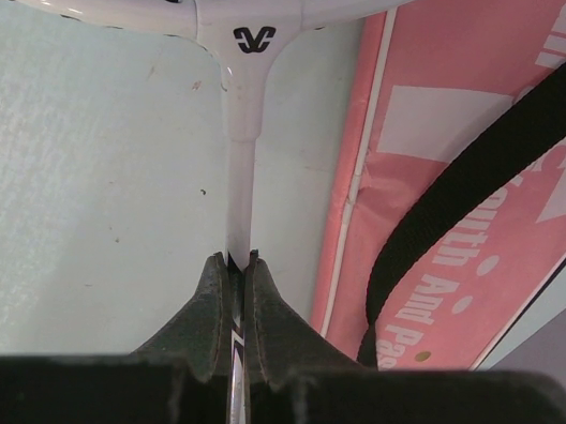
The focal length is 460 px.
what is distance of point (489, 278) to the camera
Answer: 215 mm or so.
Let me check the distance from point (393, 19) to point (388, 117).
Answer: approx 34 mm
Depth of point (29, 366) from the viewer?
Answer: Point (29, 366) sits about 32 mm away.
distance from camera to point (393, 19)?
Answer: That's 152 mm.
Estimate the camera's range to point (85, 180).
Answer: Maybe 171 mm.
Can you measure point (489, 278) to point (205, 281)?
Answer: About 149 mm apart.
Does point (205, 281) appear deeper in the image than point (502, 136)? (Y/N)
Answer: N
